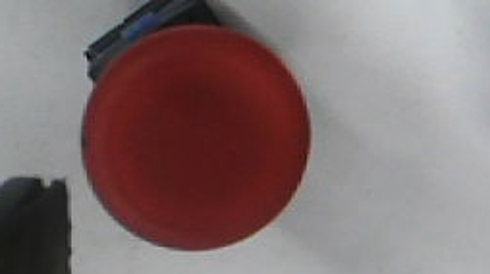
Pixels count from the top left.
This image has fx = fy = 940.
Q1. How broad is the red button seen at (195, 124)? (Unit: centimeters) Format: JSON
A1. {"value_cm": 3.8}

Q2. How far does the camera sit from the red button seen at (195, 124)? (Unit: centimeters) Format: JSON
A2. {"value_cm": 15.7}

